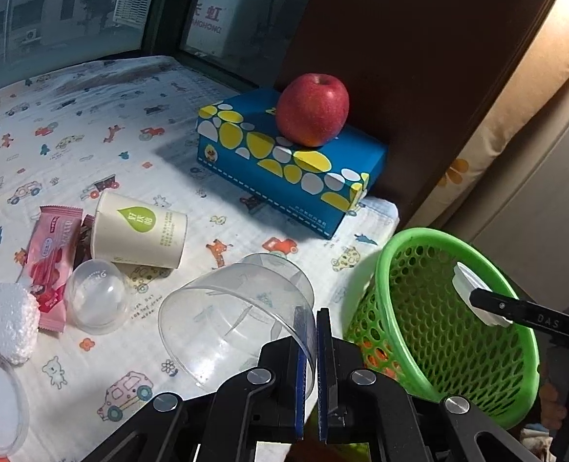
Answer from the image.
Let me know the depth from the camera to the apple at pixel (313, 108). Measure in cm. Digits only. 29.8
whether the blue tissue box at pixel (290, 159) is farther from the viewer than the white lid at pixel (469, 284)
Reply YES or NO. YES
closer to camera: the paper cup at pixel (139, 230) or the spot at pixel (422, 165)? paper cup at pixel (139, 230)
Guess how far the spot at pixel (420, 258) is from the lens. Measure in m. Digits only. 0.382
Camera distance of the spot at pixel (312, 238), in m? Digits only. 0.362
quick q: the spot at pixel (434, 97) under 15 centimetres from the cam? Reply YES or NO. NO
